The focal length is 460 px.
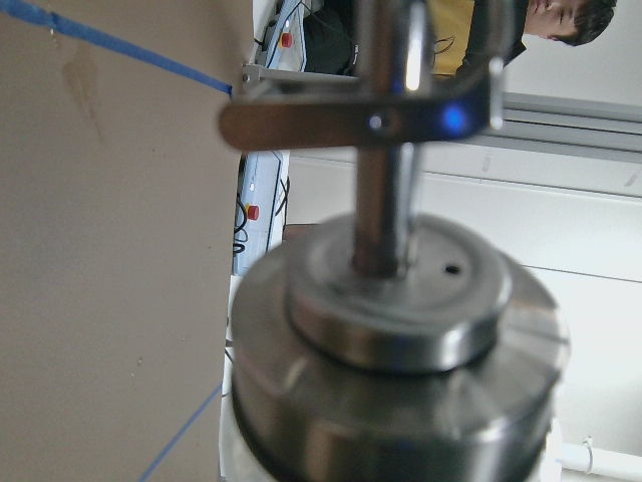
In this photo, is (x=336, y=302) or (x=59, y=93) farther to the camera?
(x=59, y=93)

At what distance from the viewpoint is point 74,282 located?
32.7cm

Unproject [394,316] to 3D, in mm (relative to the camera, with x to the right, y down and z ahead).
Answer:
(16, 17, 102)

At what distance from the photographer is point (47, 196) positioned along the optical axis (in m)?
0.290

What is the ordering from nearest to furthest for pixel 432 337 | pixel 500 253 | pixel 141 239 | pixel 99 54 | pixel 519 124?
pixel 432 337, pixel 500 253, pixel 99 54, pixel 141 239, pixel 519 124

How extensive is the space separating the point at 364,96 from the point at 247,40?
21.01 inches

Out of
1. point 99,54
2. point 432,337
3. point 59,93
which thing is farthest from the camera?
point 99,54

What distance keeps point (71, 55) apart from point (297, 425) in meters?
0.294

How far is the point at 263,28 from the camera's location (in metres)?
0.942

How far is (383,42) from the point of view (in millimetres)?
96

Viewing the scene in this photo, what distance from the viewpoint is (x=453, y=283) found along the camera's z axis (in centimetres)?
11.5

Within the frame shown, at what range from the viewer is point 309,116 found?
0.101 metres

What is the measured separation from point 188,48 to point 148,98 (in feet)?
0.275

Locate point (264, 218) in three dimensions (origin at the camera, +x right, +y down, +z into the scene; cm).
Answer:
(-12.9, -4.7, 103.1)

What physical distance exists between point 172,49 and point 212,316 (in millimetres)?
328

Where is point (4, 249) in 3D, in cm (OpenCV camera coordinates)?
(-18.1, 0.6, 26.3)

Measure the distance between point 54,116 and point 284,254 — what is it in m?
0.235

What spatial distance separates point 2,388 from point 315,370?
26.3 cm

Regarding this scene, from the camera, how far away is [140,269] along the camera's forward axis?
0.411 m

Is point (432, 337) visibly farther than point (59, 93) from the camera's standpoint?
No

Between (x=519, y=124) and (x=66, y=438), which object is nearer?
(x=66, y=438)

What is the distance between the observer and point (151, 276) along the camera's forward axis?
17.05 inches

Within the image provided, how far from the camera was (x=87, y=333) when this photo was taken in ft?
1.147
